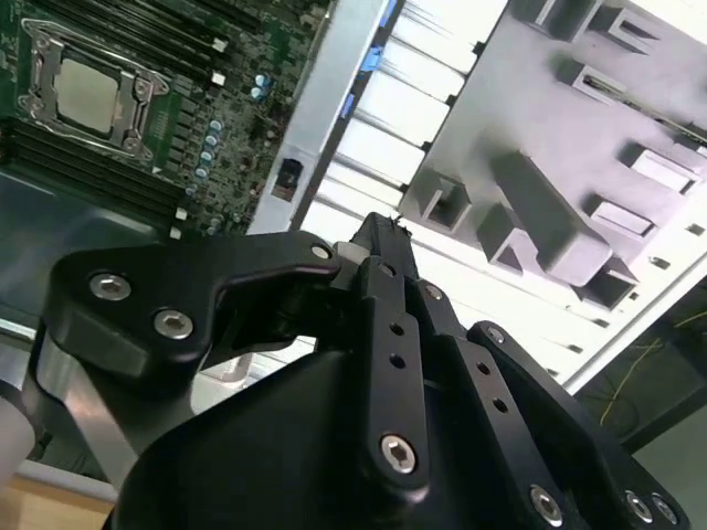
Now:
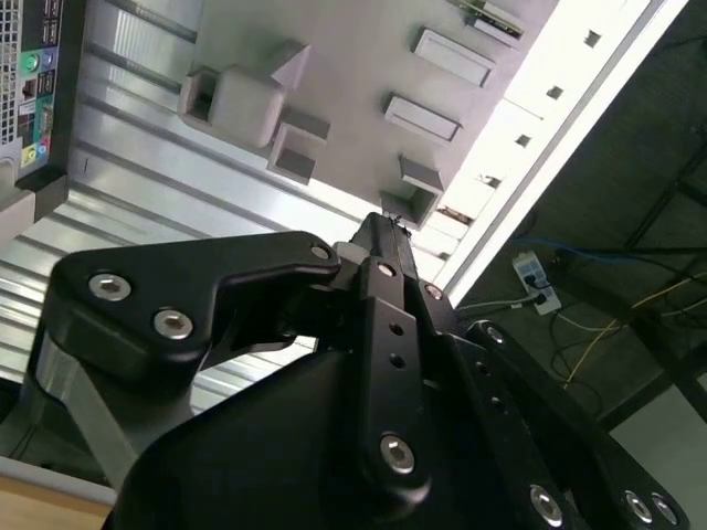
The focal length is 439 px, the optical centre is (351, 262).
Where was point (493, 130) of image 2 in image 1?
[673, 223]
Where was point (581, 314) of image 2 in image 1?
hidden
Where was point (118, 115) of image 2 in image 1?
[338, 207]
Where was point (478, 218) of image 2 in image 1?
[642, 293]
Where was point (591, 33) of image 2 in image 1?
out of view
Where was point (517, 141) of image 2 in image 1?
[692, 231]
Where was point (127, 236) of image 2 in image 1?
hidden
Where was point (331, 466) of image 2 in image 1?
on the gripper
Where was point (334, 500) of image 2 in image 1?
on the gripper
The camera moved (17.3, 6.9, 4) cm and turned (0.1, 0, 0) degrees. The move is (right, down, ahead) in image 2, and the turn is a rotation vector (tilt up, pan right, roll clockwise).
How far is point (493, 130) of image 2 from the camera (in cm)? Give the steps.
Match in image 1: (673, 223)
Lens distortion: small
With the camera's turn undone = (673, 223) rotated by (-0.1, 0, 0) degrees = (673, 224)
Shift in x = 673 − 493 = 180 px
Pixels from centre = 673 − 351 = 322 px
Depth = (focal length × move right − pixels from centre × move ahead) / shift = (439 × 17.3 − 322 × 4) / 180 = (7594.7 − 1288) / 180 = 6306.7 / 180 = 35.0 cm
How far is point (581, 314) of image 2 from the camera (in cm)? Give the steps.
Match in image 1: hidden, so can't triangulate
Depth by eye ≈ 143.7 cm
